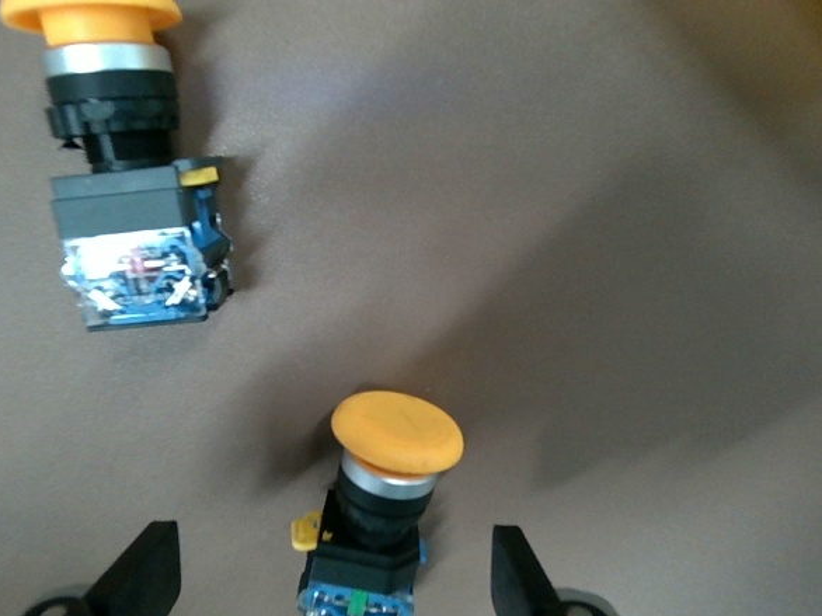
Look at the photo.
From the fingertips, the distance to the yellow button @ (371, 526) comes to 1.4 centimetres.
